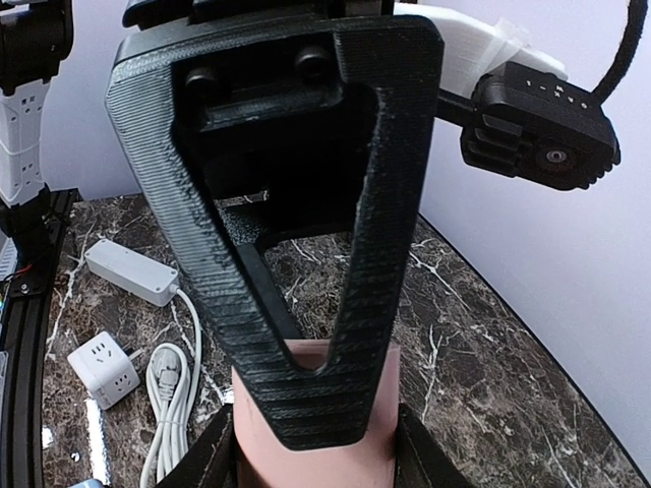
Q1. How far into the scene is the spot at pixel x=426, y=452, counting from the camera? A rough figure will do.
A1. About 3 in.

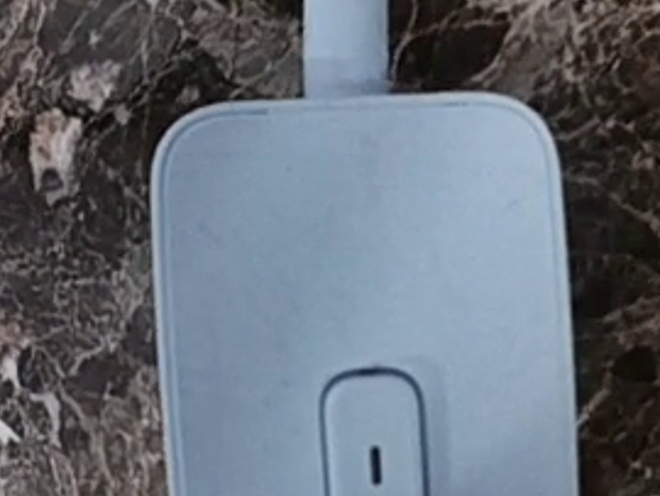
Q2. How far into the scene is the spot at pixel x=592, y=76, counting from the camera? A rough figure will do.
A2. About 4 in.

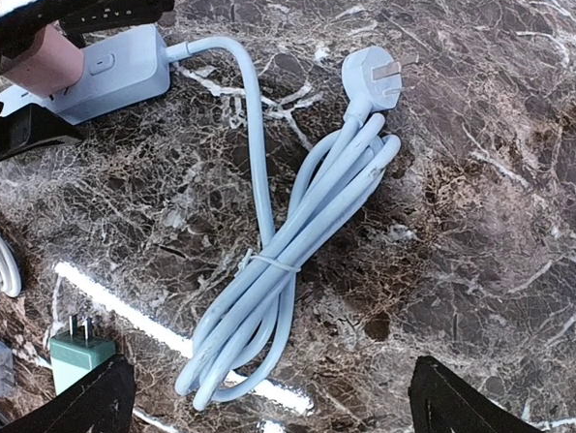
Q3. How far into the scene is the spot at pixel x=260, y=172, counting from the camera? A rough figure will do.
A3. About 6 in.

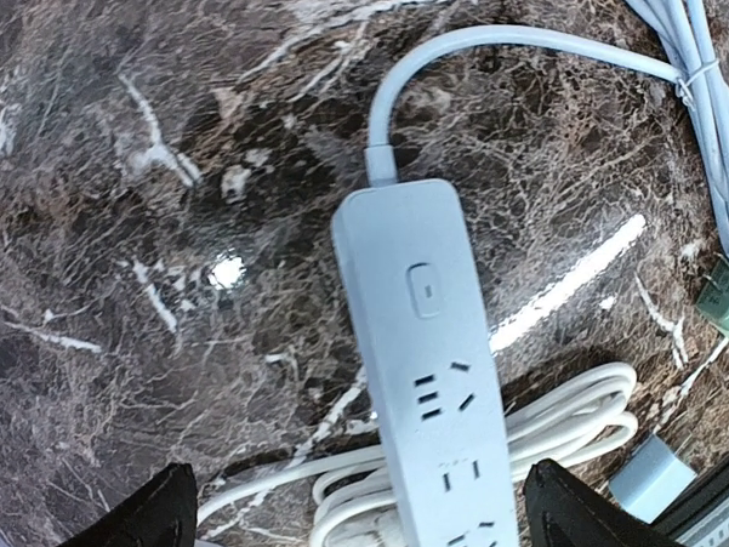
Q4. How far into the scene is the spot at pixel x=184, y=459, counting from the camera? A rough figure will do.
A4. About 8 in.

